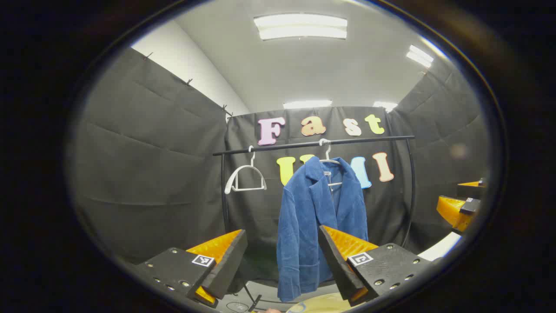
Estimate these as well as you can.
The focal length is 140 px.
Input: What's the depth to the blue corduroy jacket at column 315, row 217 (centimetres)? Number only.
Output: 39.3
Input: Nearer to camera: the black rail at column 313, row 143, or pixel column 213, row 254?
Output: pixel column 213, row 254
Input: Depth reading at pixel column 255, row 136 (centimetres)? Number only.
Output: 138.6
